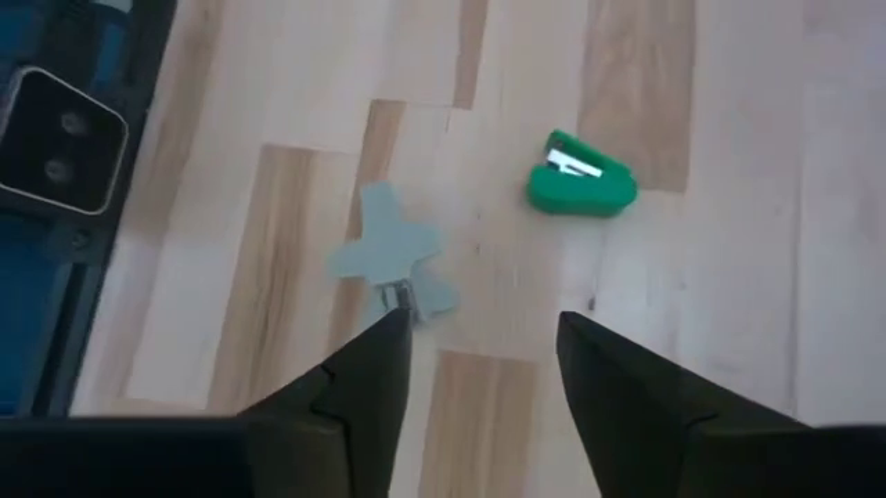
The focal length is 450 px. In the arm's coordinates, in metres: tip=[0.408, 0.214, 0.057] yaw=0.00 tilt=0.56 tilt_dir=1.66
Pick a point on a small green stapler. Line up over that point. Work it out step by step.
Small green stapler: pixel (580, 184)
Going straight down, the gripper lands at: (480, 333)
Gap right in the image ≈ 0.036 m
Gap up in the image ≈ 0.053 m
Image right, in the arm's axes = (cos(yaw), sin(yaw)) = (cos(0.00), sin(0.00)) = (1.000, 0.000)
Image up, in the arm's axes = (-sin(yaw), cos(yaw)) = (0.000, 1.000)
Move = gap right × image right + gap up × image up = 0.036 × (1.000, 0.000) + 0.053 × (0.000, 1.000) = (0.036, 0.053) m
New position = tip + move = (0.408, 0.214) + (0.036, 0.053) = (0.444, 0.267) m
Length of the move = √(0.036² + 0.053²) = 0.064 m
Lined up already (within 0.02 m)? 0.064 ≥ 0.02, so no
